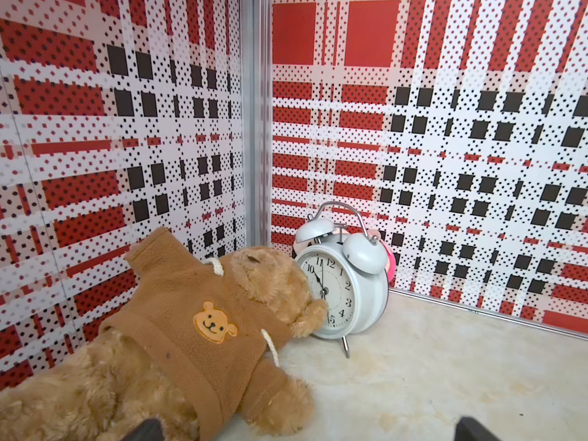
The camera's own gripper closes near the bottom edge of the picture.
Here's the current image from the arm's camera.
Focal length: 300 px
- How far must the fingertips go to be at the pale alarm clock?
Options: 34 cm | 23 cm | 52 cm | 15 cm
- 23 cm
